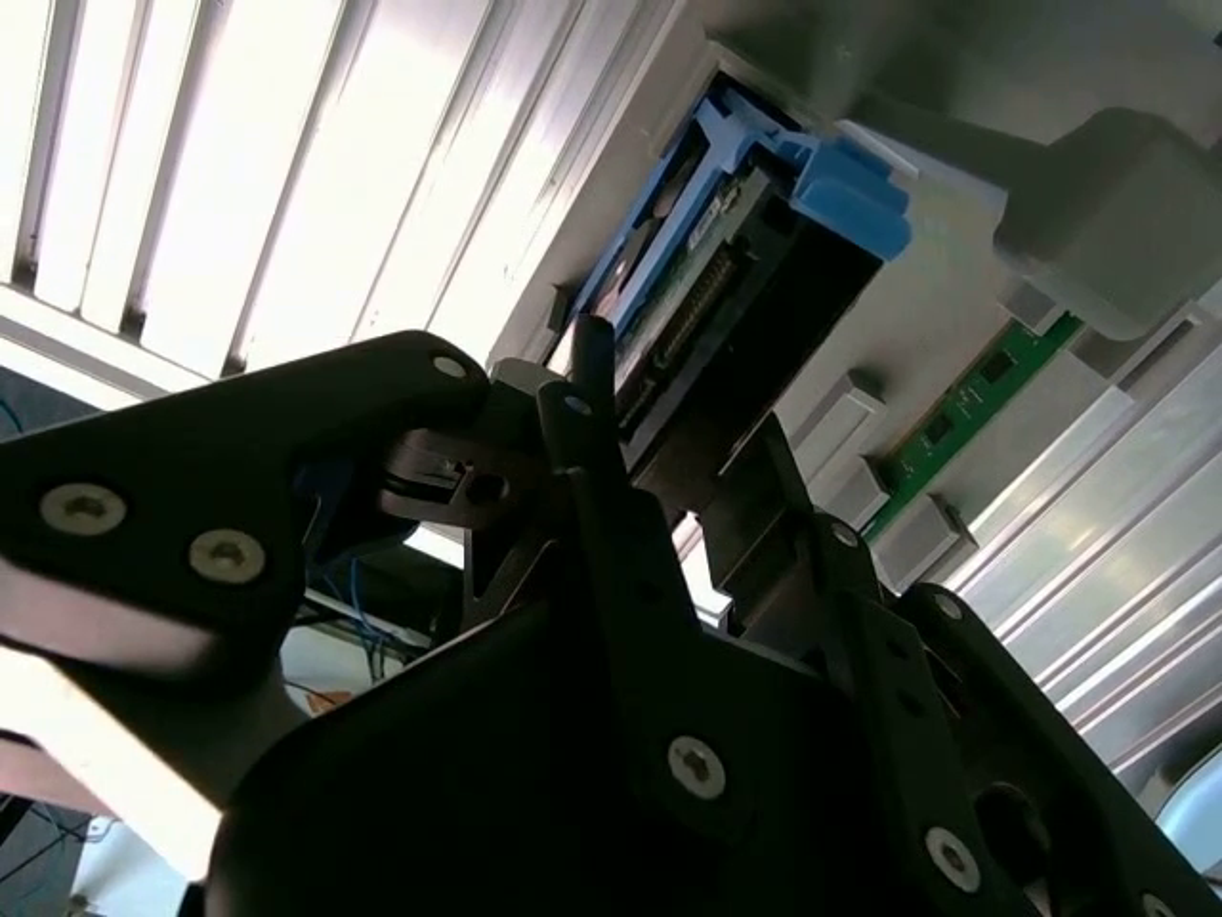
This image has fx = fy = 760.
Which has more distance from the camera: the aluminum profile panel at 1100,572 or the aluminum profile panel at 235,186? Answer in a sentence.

The aluminum profile panel at 1100,572 is further away.

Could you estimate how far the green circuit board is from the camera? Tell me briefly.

26.0 centimetres or so.

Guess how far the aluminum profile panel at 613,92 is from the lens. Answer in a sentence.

It's about 24.2 centimetres away.

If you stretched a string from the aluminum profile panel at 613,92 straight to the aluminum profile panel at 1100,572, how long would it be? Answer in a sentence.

I get 29.3 centimetres.

